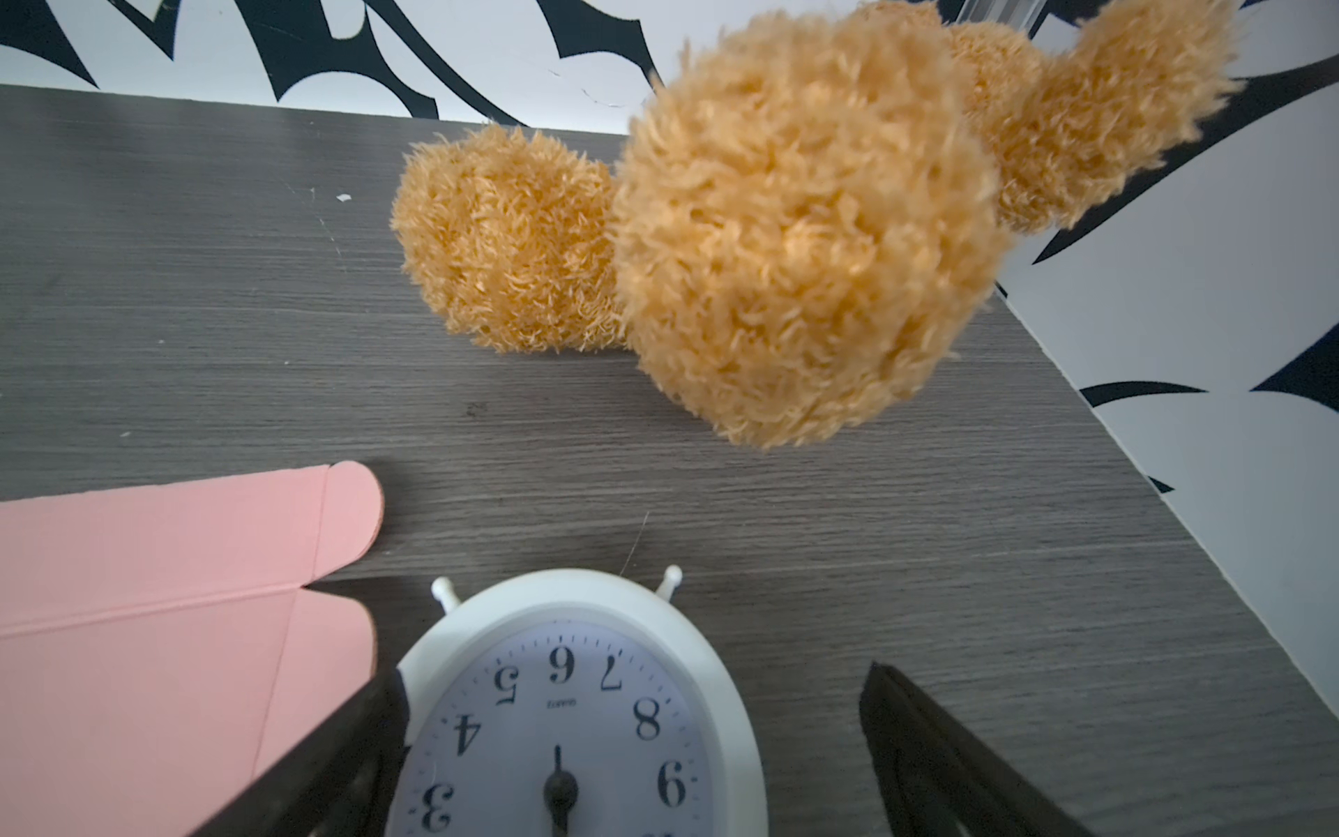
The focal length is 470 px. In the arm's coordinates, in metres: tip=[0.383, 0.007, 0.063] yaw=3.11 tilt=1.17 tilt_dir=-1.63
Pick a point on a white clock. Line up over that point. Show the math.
White clock: pixel (580, 724)
Going straight down, the gripper lands at: (629, 705)
Offset right in the image ≈ -0.011 m
Offset up in the image ≈ -0.003 m
Image right, in the arm's axes = (cos(yaw), sin(yaw)) = (cos(3.11), sin(3.11)) = (-1.000, 0.032)
Image up, in the arm's axes = (-sin(yaw), cos(yaw)) = (-0.032, -1.000)
Move = offset right * image right + offset up * image up = -0.011 * (-1.000, 0.032) + (-0.003) * (-0.032, -1.000) = (0.011, 0.003) m
New position = tip + move = (0.383, 0.007) + (0.011, 0.003) = (0.394, 0.010) m
Length of the move = sqrt(0.011^2 + 0.003^2) = 0.011 m
Lined up already (within 0.02 m)? 0.011 < 0.02, so yes
